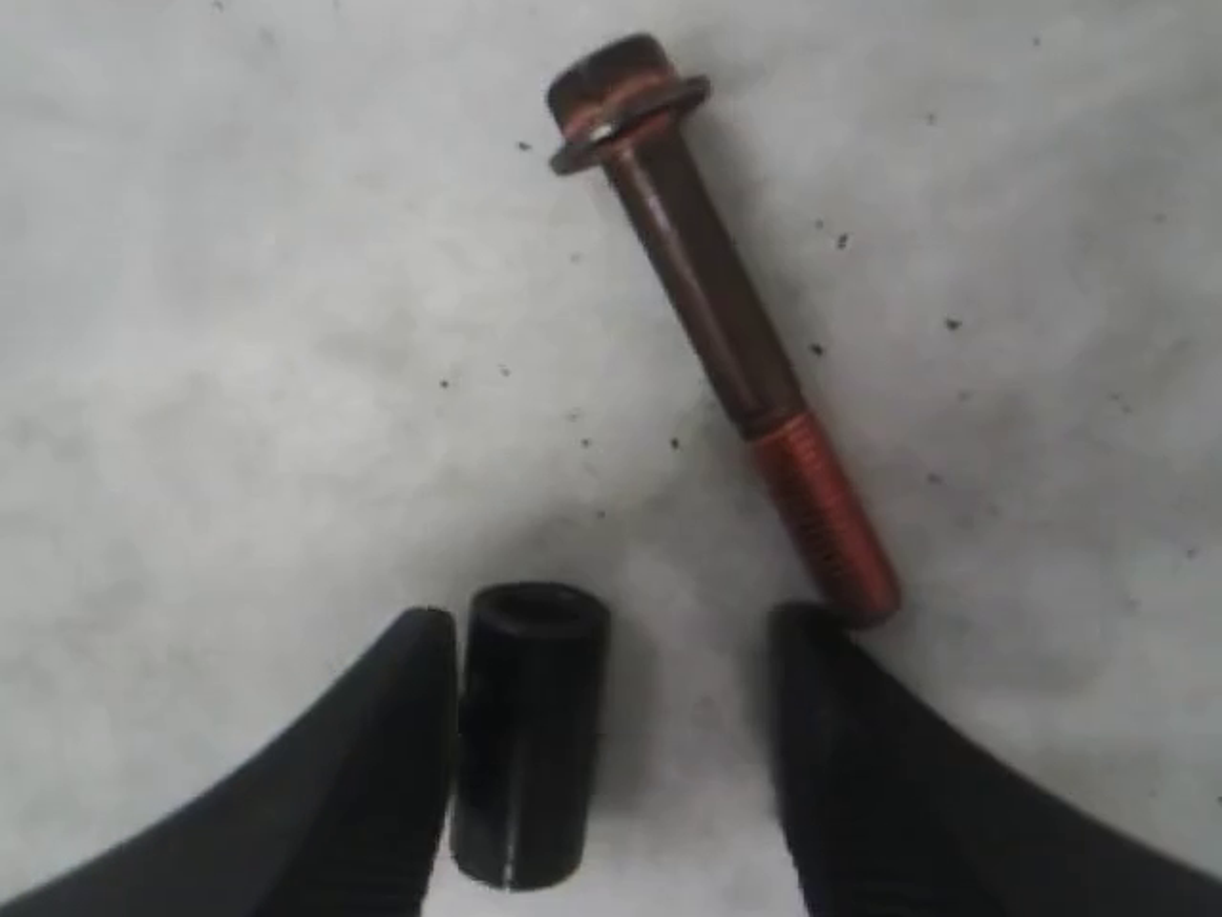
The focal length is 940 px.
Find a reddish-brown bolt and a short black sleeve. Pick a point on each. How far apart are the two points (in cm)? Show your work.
Reddish-brown bolt: at (716, 325), depth ≈ 10.6 cm
Short black sleeve: at (529, 755), depth ≈ 11.2 cm
Gap in the image plane ≈ 5.5 cm
Depth gap = 11.2 - 10.6 = 0.6 cm
Straight-line distance = √(gap in the image plane² + depth gap²) = √(5.5² + 0.6²) = 5.5 cm
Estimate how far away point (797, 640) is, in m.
0.11
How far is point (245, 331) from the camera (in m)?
0.14
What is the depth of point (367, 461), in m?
0.13
